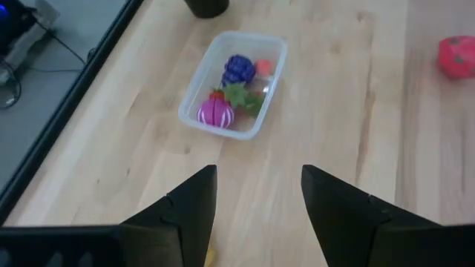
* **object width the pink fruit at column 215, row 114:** 0.05 metres
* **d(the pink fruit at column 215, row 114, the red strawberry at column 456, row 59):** 0.33 metres
